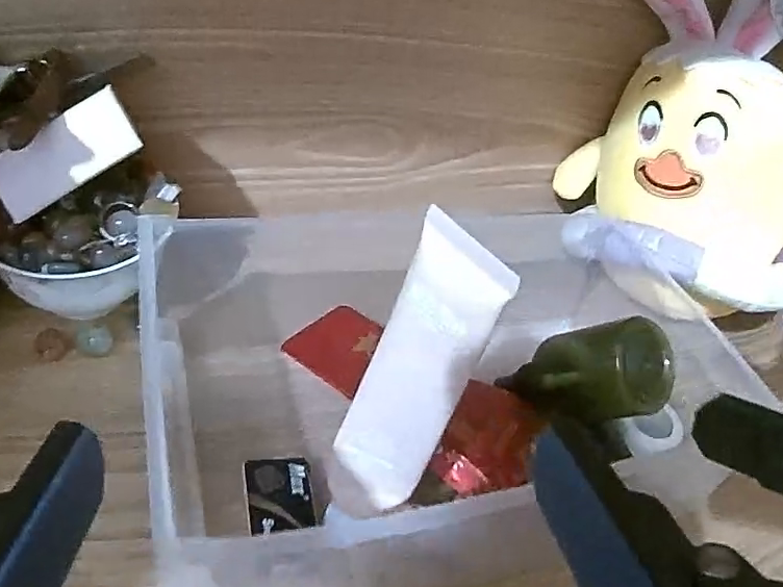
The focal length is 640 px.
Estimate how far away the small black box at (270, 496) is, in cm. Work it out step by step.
Real size ≈ 2.7 cm
Opposite edges: (247, 499), (313, 491)
Apparent size = √((313 - 247)² + (499 - 491)²) = 66 px
Distance from the camera = focal length × real size / apparent size = 640 × 2.7 / 66 = 26.2 cm
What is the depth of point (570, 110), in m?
0.431
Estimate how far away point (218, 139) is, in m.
0.377
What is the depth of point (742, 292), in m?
0.307
